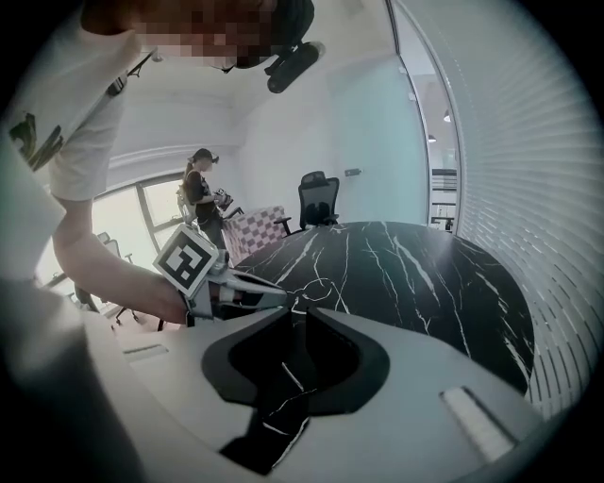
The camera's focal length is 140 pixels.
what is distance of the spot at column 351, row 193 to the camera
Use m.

~1.643 m

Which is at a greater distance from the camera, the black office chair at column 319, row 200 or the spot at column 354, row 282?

the black office chair at column 319, row 200

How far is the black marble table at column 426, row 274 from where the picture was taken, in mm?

~250 mm

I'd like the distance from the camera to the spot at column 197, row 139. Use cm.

~185.2 cm

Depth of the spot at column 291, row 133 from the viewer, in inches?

~68.7 in

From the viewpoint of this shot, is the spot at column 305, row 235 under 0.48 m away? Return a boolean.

false

